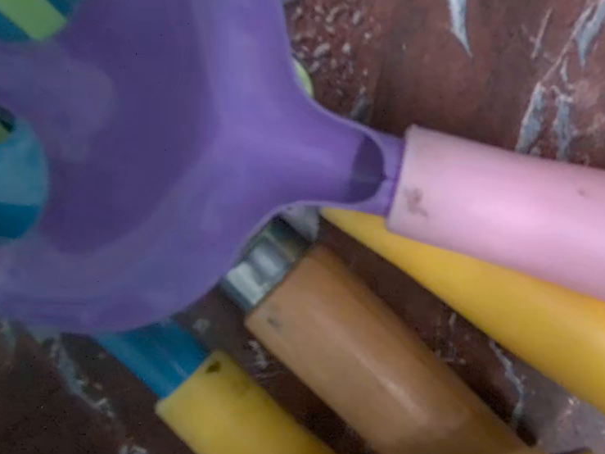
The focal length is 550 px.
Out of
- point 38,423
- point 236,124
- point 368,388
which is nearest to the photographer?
point 236,124

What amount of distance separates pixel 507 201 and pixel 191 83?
5.3cm

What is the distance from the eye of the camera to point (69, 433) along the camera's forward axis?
0.173 meters

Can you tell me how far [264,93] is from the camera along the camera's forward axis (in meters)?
0.093

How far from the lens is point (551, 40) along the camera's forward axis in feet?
0.344

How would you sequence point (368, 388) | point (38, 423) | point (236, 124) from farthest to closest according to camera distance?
1. point (38, 423)
2. point (368, 388)
3. point (236, 124)

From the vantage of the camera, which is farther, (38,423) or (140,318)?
(38,423)

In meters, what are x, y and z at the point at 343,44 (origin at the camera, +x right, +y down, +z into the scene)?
(0.010, -0.037, 0.120)

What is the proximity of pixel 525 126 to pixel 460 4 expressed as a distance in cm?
2.8

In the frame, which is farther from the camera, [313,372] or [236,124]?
[313,372]

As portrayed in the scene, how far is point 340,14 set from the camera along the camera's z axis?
0.119m

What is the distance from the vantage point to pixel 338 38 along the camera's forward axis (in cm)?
12.1

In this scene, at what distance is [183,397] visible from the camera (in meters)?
0.127

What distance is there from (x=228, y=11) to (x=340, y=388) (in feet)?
0.230

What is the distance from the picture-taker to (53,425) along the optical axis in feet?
0.572

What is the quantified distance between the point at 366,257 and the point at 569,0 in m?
0.070

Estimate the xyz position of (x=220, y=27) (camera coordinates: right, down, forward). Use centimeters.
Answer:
(-1.1, -2.9, 9.3)

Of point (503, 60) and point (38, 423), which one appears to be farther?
point (38, 423)

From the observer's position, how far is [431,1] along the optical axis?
11.2 cm

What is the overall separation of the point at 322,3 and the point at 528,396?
0.098 meters

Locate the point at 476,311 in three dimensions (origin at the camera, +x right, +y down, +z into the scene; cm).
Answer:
(3.5, 1.6, 10.6)

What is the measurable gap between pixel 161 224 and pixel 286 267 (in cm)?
2.8

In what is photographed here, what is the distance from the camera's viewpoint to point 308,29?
4.81 inches
